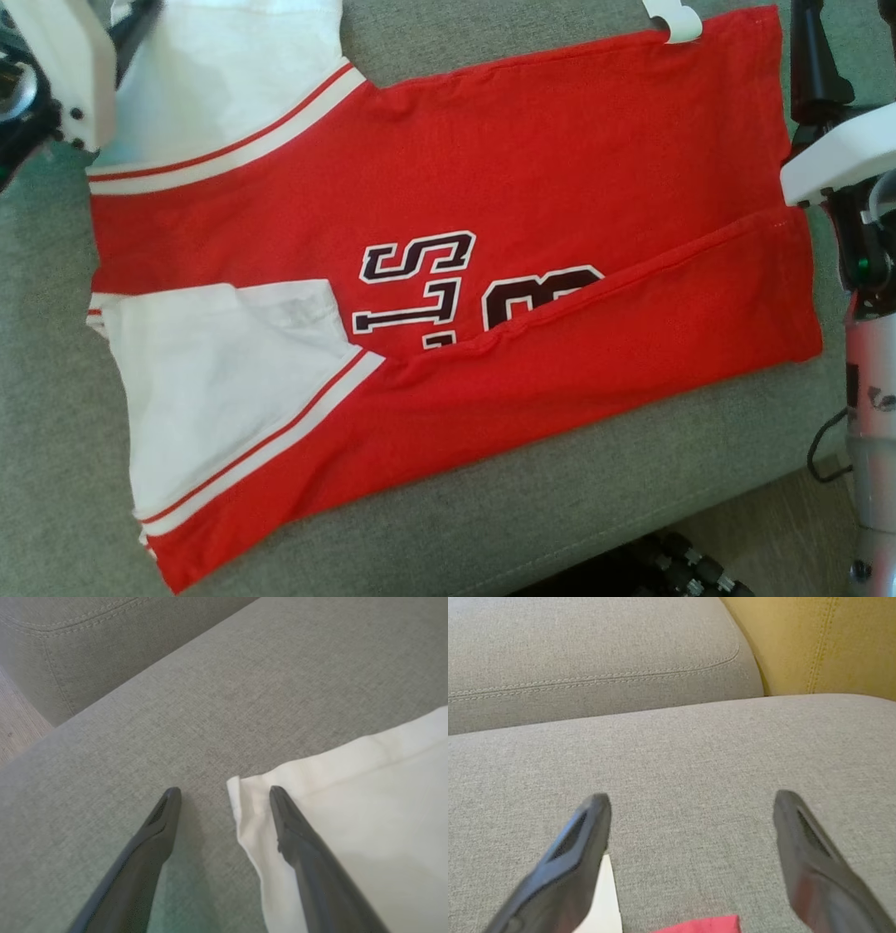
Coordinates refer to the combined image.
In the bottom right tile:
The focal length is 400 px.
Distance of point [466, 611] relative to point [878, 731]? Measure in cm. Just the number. 49.3
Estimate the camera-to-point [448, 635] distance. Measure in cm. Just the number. 47.7
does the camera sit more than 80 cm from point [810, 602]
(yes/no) No.
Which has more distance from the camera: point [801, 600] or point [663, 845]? point [801, 600]
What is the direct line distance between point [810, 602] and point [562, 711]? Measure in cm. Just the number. 29.0
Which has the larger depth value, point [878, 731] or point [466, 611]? point [466, 611]
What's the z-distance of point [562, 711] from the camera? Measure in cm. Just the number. 44.8
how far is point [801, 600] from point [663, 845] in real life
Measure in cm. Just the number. 33.9
